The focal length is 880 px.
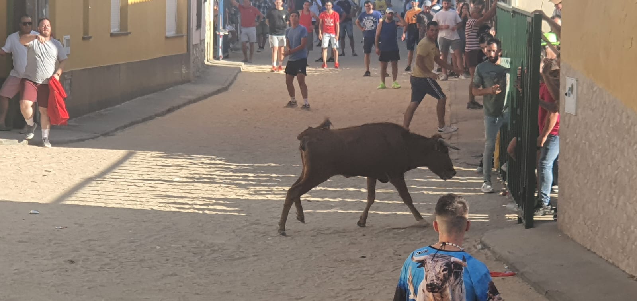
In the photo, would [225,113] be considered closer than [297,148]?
No

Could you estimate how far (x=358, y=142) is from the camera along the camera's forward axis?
816 cm

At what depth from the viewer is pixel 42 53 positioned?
12180 mm

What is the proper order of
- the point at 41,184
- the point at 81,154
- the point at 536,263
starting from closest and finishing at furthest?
the point at 536,263, the point at 41,184, the point at 81,154

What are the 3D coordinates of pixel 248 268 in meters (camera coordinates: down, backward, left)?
(0.94, -7.02, 0.55)

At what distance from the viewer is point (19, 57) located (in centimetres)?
1243

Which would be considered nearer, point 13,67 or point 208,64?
point 13,67

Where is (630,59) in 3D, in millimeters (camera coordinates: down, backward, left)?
(-632, -6156, -2168)

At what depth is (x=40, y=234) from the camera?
7.83 metres

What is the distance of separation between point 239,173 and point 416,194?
8.02ft

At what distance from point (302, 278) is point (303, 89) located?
33.5ft

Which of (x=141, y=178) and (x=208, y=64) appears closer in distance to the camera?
(x=141, y=178)

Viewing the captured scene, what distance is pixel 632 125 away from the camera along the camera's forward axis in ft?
20.0

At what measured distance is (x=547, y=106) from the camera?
796 centimetres

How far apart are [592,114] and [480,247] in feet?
4.74

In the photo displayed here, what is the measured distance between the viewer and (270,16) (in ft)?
77.3

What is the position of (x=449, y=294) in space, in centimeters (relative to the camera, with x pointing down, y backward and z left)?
(61, -372, -55)

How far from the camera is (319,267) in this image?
7.06 metres

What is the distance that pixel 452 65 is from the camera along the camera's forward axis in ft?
44.1

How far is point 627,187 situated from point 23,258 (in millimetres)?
4629

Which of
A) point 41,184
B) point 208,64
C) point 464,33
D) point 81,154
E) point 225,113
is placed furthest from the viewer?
point 208,64

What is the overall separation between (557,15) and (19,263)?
7.93m

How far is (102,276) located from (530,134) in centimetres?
380
